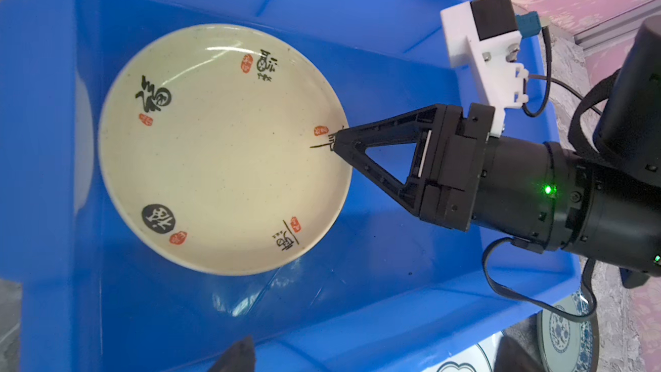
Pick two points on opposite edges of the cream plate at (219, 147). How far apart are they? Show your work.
Actual span ≈ 15.0 cm
Edges: (213, 24), (235, 275)
Span in the image = sqrt((235 - 213)^2 + (275 - 24)^2) = 252 px
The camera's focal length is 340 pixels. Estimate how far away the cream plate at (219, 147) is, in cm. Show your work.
Depth = focal length * actual span / span in the image = 340 * 15.0 / 252 = 20.2 cm
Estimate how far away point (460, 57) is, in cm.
23.4
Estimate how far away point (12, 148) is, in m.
0.107
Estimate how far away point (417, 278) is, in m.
0.316
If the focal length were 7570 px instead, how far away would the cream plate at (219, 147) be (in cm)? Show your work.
Depth = focal length * actual span / span in the image = 7570 * 15.0 / 252 = 450.6 cm
